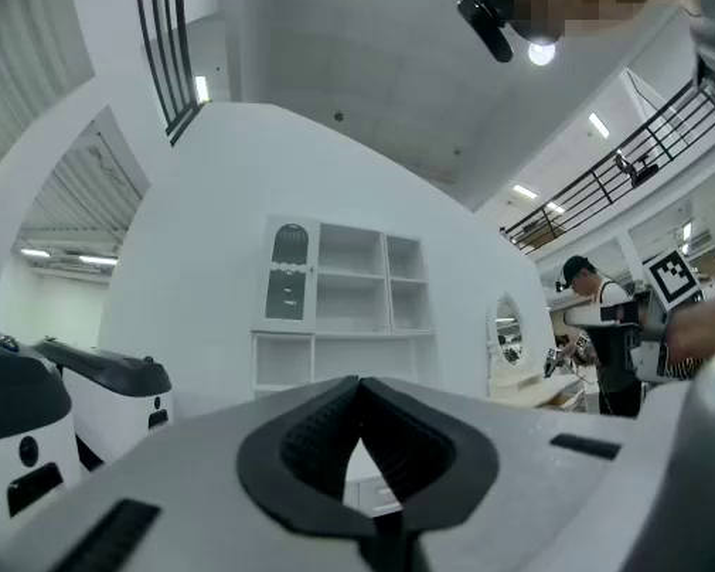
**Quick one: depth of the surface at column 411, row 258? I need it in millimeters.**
1499

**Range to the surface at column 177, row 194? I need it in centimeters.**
127

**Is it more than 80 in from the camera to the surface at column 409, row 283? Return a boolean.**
False

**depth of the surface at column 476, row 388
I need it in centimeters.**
146

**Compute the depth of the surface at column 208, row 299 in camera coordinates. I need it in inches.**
45

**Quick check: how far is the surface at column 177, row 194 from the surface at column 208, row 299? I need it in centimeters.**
92

